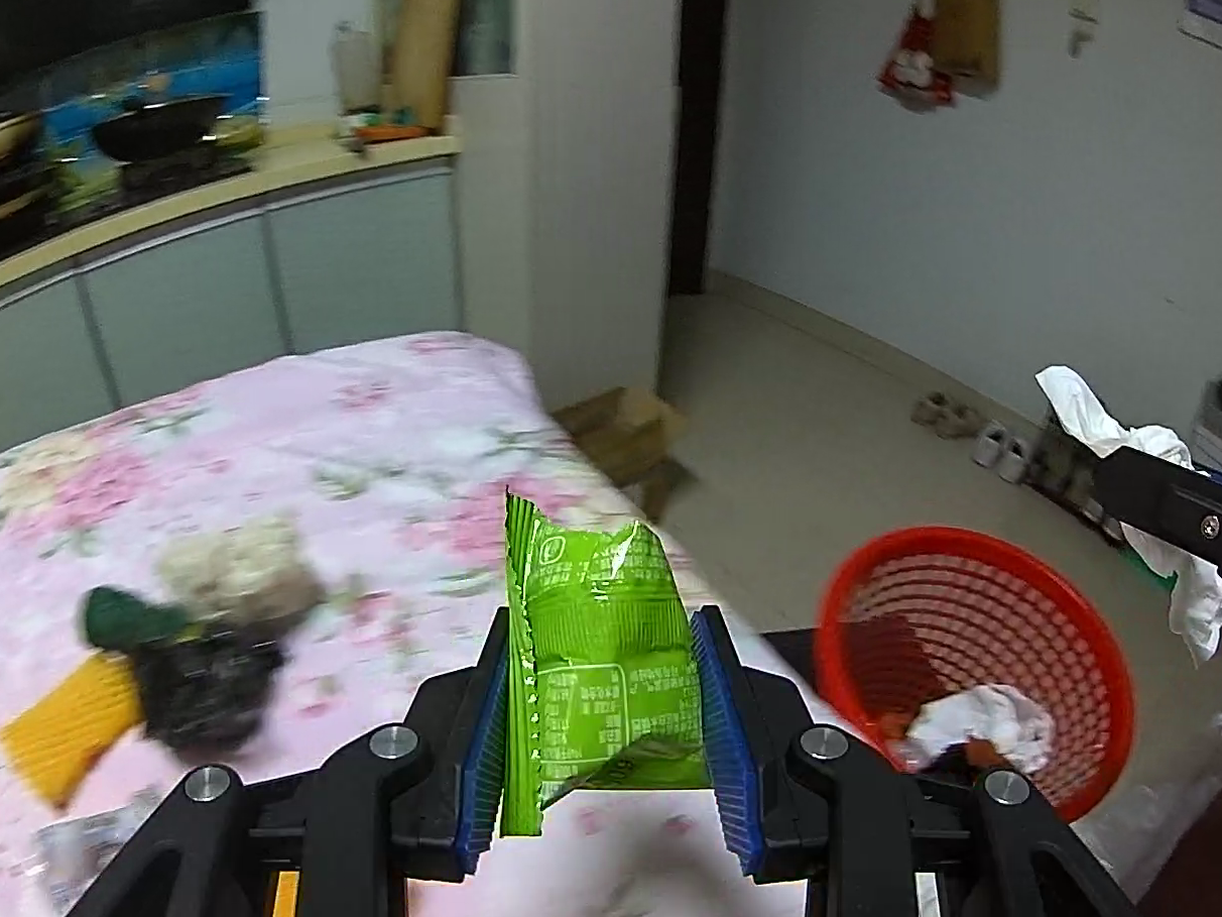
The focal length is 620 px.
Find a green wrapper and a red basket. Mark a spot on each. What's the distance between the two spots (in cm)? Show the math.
Green wrapper: pixel (604, 699), depth ≈ 9.3 cm
Red basket: pixel (930, 613), depth ≈ 37.4 cm
Offset across the image ≈ 23.0 cm
Depth offset = 37.4 − 9.3 = 28.1 cm
Distance = √(offset across the image² + depth offset²) = √(23.0² + 28.1²) = 36.3 cm
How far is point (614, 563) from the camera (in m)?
0.106
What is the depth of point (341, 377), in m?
0.445
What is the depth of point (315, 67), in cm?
120.4
